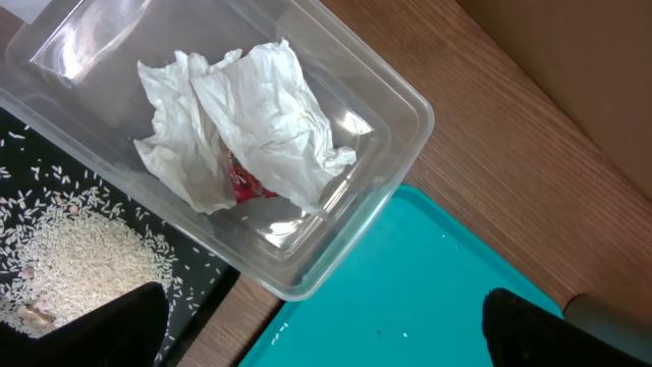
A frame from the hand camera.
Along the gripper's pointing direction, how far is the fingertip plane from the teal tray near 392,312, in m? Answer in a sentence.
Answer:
Projected onto the approach axis, the distance from the fingertips to the teal tray near 392,312 comes to 0.193 meters.
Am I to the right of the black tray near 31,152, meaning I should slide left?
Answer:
Yes.
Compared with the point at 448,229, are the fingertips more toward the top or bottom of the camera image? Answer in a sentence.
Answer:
The fingertips are closer to the bottom edge than the point at 448,229.
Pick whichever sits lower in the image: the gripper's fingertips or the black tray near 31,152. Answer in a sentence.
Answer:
The gripper's fingertips are lower in the image.
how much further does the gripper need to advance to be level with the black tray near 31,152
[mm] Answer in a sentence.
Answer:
Along where the gripper points, the separation between its tips and the black tray near 31,152 is 204 millimeters.
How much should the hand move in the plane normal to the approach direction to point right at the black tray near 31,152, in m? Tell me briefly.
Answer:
You'd move 0.266 meters to the left and 0.031 meters down.
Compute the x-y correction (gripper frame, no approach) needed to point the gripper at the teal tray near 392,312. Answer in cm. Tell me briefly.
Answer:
You'd move 7.1 centimeters to the right and 21.3 centimeters down.
